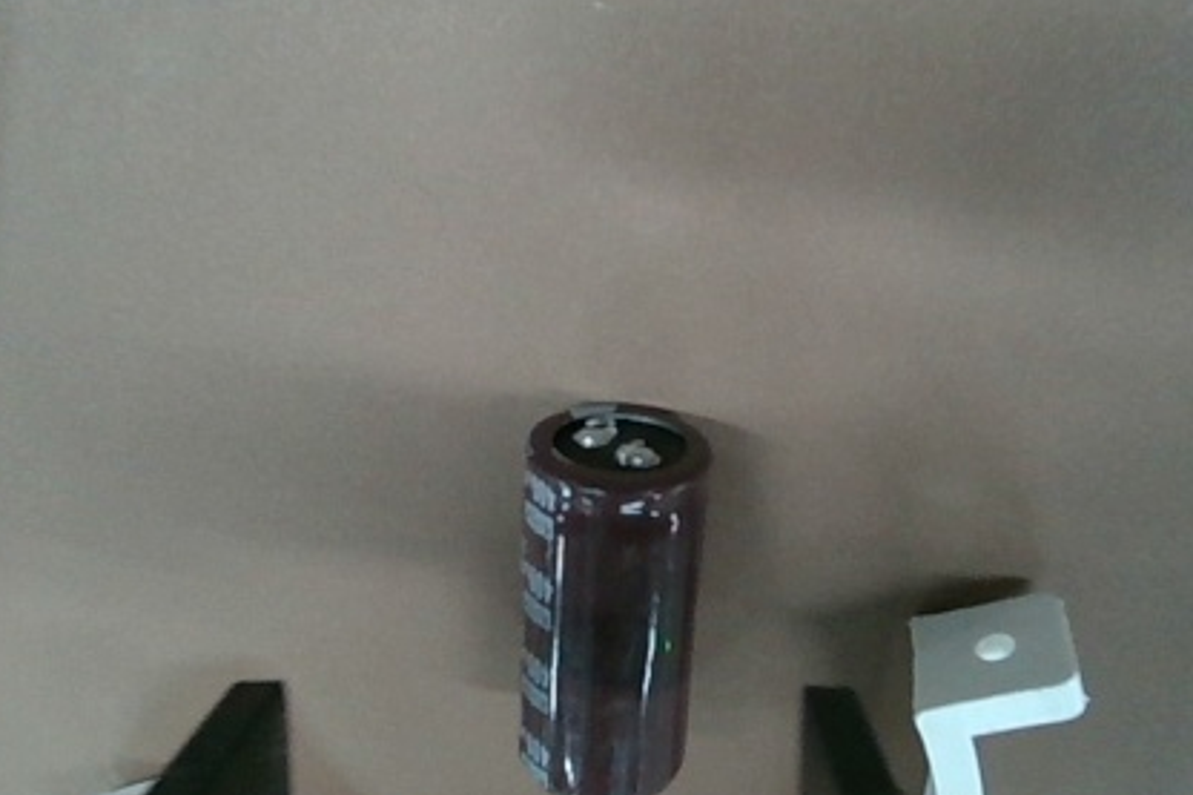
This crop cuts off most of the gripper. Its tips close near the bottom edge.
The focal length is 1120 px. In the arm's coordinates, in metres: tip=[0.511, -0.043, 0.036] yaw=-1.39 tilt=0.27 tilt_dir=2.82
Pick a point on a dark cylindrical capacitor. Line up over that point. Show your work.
Dark cylindrical capacitor: pixel (612, 549)
Spot straight below the gripper: (561, 694)
Offset right in the image: about 0.009 m
Offset up in the image: about 0.028 m
Image right, in the arm's axes = (cos(yaw), sin(yaw)) = (cos(-1.39), sin(-1.39)) = (0.180, -0.984)
Image up, in the arm's axes = (-sin(yaw), cos(yaw)) = (0.984, 0.180)
Move = offset right * image right + offset up * image up = 0.009 * (0.180, -0.984) + 0.028 * (0.984, 0.180) = (0.029, -0.004) m
New position = tip + move = (0.511, -0.043) + (0.029, -0.004) = (0.540, -0.047) m
Distance to move = sqrt(0.029^2 + (-0.004)^2) = 0.029 m
Already lined up (within 0.02 m)? 0.029 >= 0.02, so no
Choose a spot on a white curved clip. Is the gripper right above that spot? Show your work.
White curved clip: pixel (993, 664)
Spot straight below the gripper: (561, 694)
Offset right in the image: about 0.068 m
Offset up in the image: about 0.007 m
Image right, in the arm's axes = (cos(yaw), sin(yaw)) = (cos(-1.39), sin(-1.39)) = (0.180, -0.984)
Image up, in the arm's axes = (-sin(yaw), cos(yaw)) = (0.984, 0.180)
Move = offset right * image right + offset up * image up = 0.068 * (0.180, -0.984) + 0.007 * (0.984, 0.180) = (0.019, -0.066) m
New position = tip + move = (0.511, -0.043) + (0.019, -0.066) = (0.530, -0.109) m
Distance to move = sqrt(0.019^2 + (-0.066)^2) = 0.069 m
Lined up (within 0.02 m)? 0.069 >= 0.02, so no
